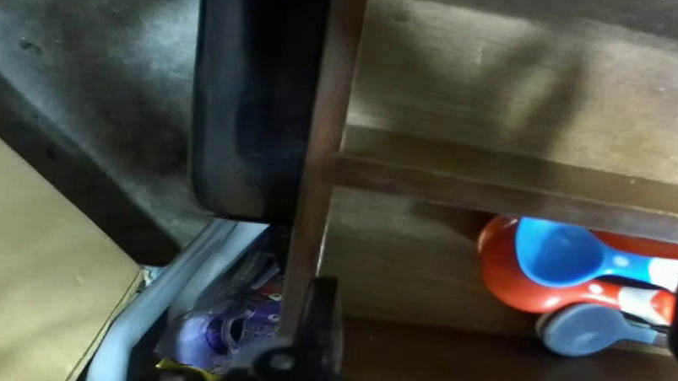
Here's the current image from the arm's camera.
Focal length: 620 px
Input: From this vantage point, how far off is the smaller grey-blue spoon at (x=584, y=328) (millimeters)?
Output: 214 mm
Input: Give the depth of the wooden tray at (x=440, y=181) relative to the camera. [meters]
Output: 0.168 m
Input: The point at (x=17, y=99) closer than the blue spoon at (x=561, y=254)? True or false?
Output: False
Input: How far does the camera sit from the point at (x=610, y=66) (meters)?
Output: 0.200 m
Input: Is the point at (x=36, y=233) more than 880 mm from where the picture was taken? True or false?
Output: False
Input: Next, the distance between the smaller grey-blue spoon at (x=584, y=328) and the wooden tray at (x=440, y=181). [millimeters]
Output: 92 mm
